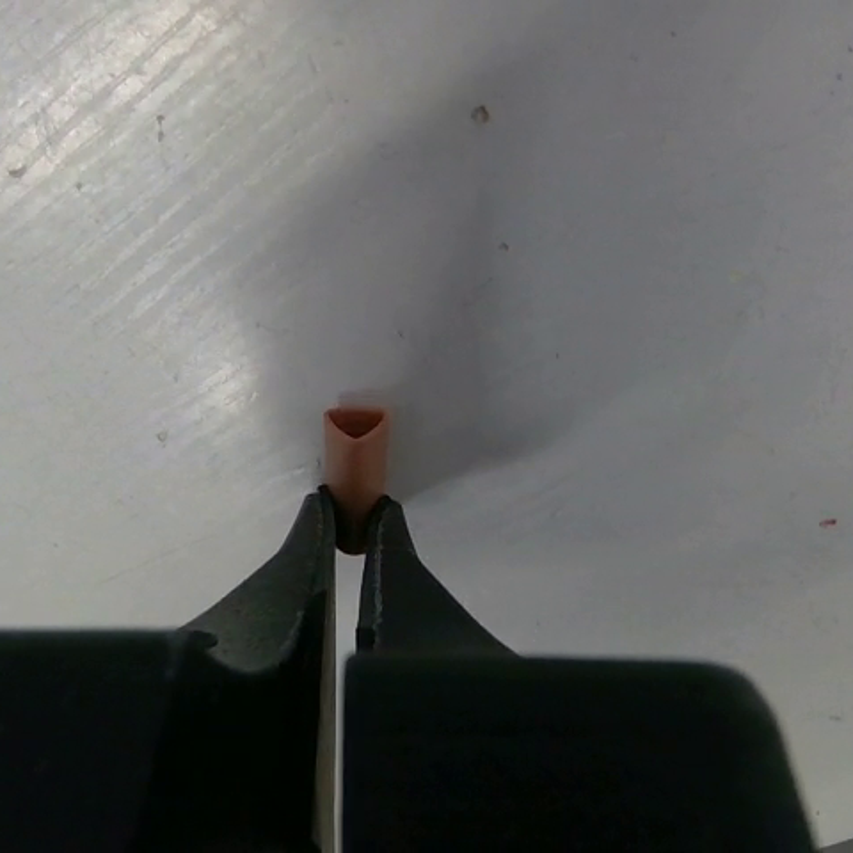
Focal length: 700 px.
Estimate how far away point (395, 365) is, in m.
0.14
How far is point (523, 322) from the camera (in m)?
0.13
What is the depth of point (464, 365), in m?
0.14
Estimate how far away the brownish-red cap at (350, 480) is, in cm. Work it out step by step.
Physical size: about 1.2 cm
Endpoints: (326, 480), (384, 480)
Size in pixels = 384 - 326 = 58 px
Distance from the camera = focal length * physical size / size in pixels = 700 * 1.2 / 58 = 14.5 cm
